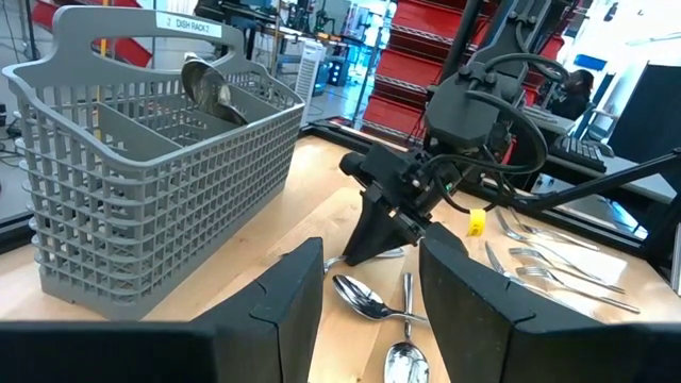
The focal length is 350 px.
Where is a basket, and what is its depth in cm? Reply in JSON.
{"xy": [152, 177], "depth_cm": 22.6}
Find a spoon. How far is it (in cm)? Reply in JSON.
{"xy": [363, 299], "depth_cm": 33.4}
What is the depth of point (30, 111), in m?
0.200
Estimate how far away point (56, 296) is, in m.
0.260
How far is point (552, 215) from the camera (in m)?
0.700
